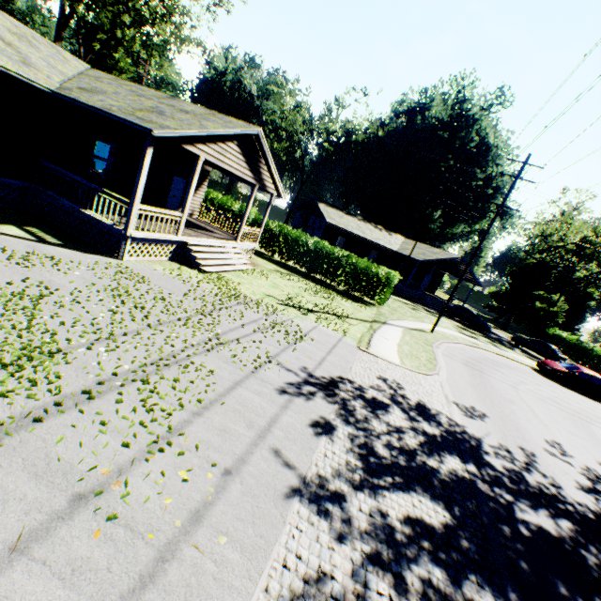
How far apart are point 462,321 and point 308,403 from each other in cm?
3349

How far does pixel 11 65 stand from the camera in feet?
29.8

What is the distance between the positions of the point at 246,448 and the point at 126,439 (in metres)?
1.81

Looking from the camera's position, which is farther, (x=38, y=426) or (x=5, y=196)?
(x=5, y=196)

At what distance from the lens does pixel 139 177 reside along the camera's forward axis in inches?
394

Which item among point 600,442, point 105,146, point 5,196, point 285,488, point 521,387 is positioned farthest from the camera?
point 105,146

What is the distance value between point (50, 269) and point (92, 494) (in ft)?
23.3

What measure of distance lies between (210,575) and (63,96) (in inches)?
533

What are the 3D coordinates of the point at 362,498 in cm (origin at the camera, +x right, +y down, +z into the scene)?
(101, 326, 495)

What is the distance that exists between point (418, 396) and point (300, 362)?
13.5 ft

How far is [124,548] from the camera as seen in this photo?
3152 millimetres

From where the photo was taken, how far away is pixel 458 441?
8000 millimetres

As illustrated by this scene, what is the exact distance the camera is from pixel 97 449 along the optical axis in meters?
4.03

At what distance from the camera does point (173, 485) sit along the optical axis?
13.0 feet

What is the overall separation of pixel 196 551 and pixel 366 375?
23.6ft

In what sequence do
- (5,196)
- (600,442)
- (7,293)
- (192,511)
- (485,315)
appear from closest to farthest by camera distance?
(192,511)
(7,293)
(5,196)
(600,442)
(485,315)

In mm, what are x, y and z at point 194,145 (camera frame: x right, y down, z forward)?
(-4013, -5903, 11414)

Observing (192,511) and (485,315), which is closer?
(192,511)

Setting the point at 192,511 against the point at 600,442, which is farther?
the point at 600,442

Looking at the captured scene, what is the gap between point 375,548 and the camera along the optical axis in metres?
4.18

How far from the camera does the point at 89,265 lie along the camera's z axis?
30.7 feet

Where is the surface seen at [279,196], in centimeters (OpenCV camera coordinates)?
(-137, -673, 1950)

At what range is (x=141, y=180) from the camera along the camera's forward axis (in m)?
10.0
